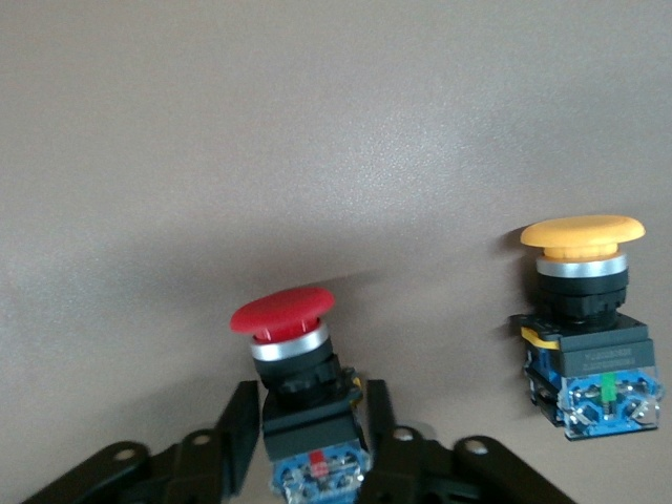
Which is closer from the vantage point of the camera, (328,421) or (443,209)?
(328,421)

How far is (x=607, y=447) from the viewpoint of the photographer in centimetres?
17.6

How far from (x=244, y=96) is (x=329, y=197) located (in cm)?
5.2

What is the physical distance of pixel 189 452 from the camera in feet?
0.36

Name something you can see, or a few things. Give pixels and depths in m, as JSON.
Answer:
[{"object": "orange-capped button", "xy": [585, 316], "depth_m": 0.143}]

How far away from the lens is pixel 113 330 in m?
0.17

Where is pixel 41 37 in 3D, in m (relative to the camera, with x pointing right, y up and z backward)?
(-0.116, 0.085, -0.158)

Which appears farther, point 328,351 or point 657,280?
point 657,280

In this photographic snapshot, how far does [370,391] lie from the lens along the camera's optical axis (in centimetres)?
14.7

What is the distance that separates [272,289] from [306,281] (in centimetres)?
1.4

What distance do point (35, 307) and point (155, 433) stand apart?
0.239ft

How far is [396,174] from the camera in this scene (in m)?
0.16

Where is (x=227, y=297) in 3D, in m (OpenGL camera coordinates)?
(-0.046, -0.018, -0.168)

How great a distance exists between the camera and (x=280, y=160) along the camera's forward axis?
16.3cm

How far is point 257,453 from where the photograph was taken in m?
0.17

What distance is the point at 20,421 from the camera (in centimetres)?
17.1

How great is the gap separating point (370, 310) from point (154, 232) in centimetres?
9.4
